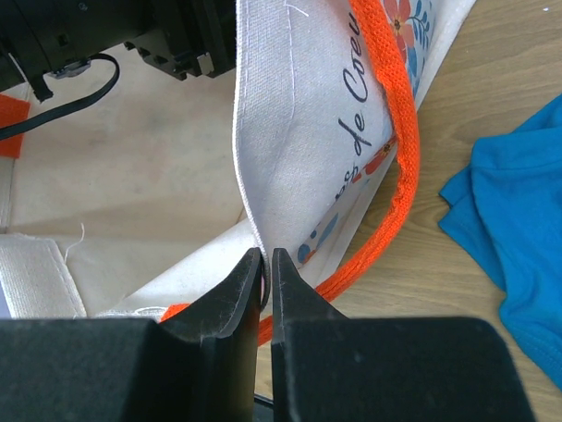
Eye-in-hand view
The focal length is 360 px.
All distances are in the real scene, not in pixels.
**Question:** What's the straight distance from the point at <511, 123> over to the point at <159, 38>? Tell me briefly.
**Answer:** Roughly 25.8 cm in a straight line.

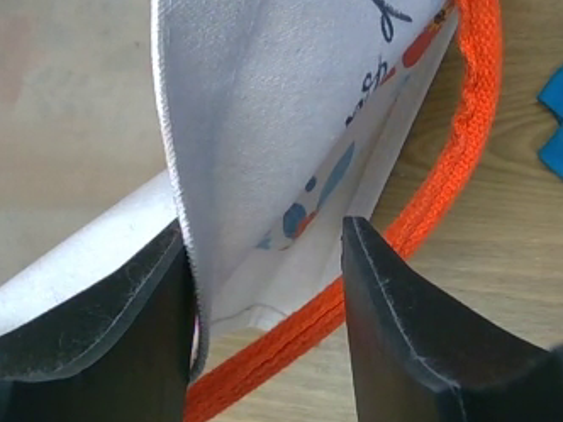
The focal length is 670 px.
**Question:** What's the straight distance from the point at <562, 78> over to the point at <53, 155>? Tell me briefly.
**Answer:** Roughly 24.9 cm in a straight line.

